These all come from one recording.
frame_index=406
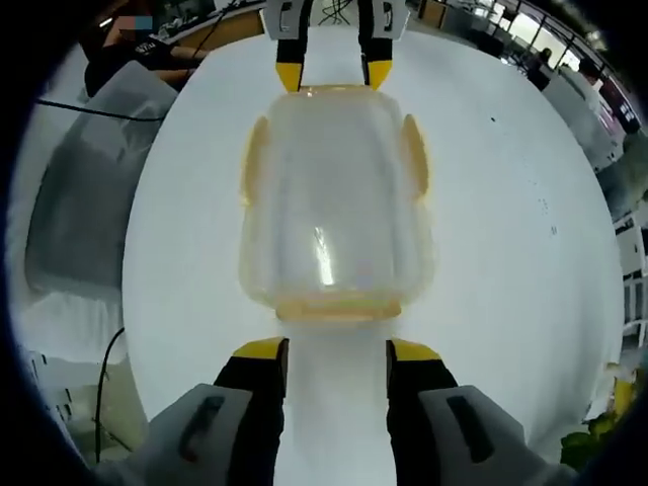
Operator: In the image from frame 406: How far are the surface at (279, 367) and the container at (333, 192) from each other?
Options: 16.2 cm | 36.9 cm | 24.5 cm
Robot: 16.2 cm
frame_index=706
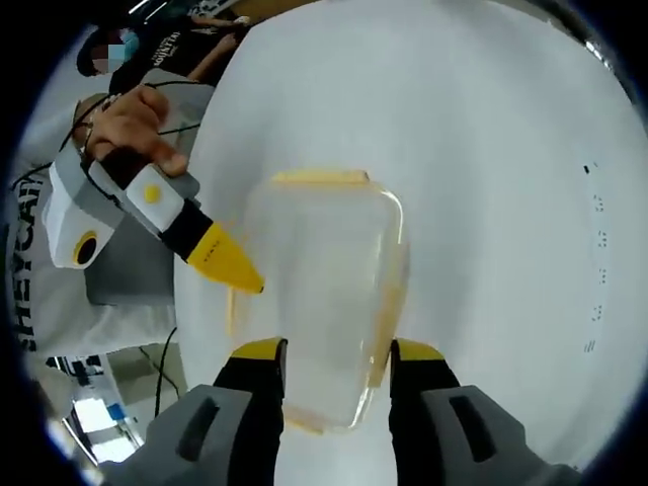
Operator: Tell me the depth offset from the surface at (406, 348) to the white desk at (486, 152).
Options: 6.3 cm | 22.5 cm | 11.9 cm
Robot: 6.3 cm
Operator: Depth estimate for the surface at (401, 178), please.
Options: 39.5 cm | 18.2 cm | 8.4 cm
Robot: 18.2 cm
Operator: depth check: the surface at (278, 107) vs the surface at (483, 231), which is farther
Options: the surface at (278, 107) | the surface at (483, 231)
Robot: the surface at (278, 107)
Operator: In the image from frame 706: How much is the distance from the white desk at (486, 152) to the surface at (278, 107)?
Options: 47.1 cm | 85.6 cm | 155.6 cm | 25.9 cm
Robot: 25.9 cm
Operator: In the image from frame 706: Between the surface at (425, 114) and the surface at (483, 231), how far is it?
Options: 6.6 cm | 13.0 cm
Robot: 13.0 cm
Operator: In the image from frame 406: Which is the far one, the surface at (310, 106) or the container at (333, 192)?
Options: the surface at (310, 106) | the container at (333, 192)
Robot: the surface at (310, 106)
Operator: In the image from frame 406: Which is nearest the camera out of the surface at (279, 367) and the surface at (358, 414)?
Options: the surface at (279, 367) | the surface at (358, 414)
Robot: the surface at (279, 367)
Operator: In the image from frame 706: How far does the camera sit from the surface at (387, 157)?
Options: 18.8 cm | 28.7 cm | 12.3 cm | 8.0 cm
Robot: 18.8 cm
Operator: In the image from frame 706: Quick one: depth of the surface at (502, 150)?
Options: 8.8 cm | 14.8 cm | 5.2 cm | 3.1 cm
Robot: 14.8 cm
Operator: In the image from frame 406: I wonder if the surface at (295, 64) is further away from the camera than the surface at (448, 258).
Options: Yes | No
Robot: No
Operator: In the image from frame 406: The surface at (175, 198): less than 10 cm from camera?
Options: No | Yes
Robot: No
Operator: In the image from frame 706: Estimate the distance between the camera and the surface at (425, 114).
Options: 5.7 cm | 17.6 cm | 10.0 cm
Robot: 17.6 cm
